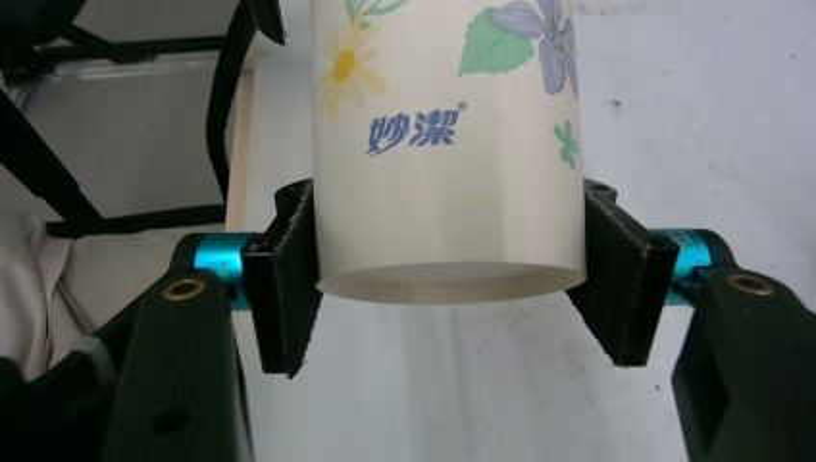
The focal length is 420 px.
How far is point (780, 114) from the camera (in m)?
0.28
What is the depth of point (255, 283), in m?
0.08
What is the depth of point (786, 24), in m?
0.34
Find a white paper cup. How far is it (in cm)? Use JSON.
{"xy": [449, 162], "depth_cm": 7.2}
